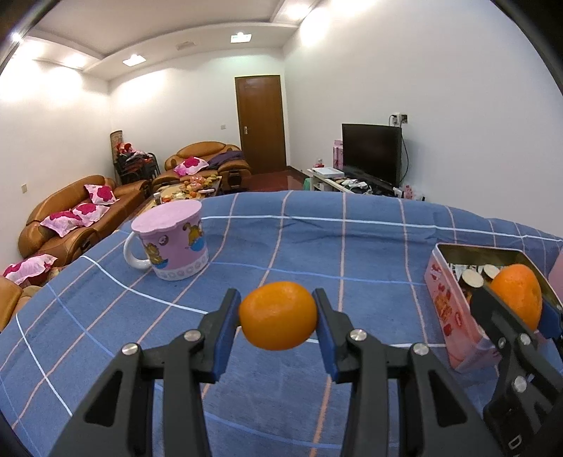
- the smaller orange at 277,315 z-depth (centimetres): 9
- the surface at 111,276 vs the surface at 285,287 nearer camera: surface at 285,287
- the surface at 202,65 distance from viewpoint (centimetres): 297
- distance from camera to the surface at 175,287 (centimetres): 25
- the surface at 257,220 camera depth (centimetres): 33
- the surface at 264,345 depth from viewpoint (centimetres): 9
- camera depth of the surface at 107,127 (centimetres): 289
